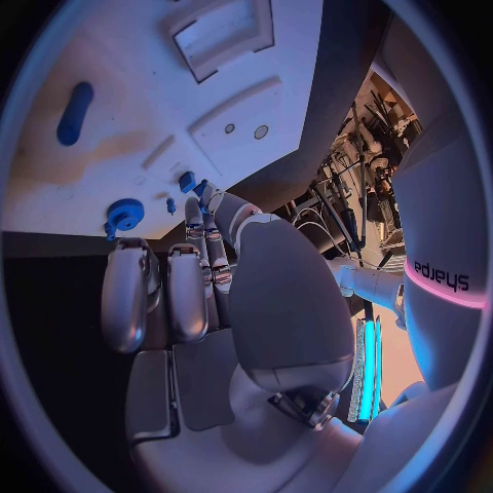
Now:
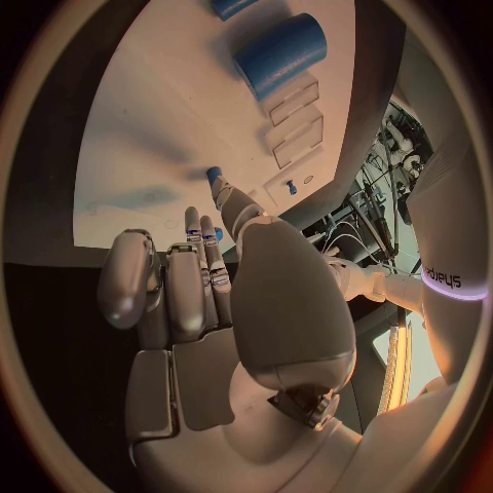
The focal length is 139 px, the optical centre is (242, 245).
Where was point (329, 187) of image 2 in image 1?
[293, 162]
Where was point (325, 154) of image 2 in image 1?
[285, 96]
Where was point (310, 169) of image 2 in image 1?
[264, 116]
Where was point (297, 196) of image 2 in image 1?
[248, 163]
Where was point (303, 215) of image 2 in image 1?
[261, 195]
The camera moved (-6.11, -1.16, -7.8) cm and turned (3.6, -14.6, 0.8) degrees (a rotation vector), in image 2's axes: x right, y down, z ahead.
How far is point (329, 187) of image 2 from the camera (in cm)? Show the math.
Same point in image 1: (293, 162)
Lens distortion: too large to triangulate
Estimated depth ~ 35.4 cm
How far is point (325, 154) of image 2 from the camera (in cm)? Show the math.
Same point in image 1: (285, 96)
Lens distortion: too large to triangulate
Estimated depth ~ 19.6 cm
